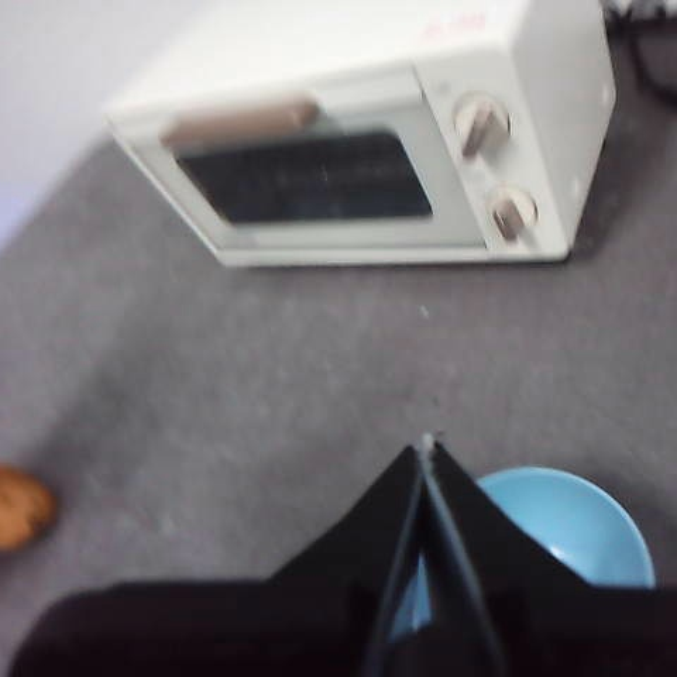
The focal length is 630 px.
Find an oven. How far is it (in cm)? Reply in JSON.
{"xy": [377, 126], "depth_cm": 43.8}
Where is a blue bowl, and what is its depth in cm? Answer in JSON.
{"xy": [574, 529], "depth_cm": 35.7}
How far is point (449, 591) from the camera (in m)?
0.10
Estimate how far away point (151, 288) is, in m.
0.70
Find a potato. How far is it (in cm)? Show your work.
Location: (4, 507)
Endpoints: (12, 466), (12, 550)
Span in pixels = 550 - 466 = 84 px
Real span ≈ 6.7 cm
Distance from the camera = focal length · real span / span in pixels = 630 · 6.7 / 84 = 50.2 cm
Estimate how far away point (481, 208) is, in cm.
46.2
